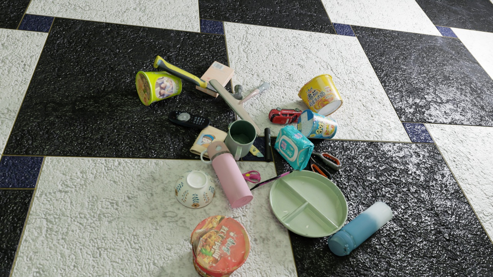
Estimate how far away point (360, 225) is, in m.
0.957
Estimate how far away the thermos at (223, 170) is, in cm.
99.9
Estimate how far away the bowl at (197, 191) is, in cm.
97.2
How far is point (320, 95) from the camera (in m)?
1.220
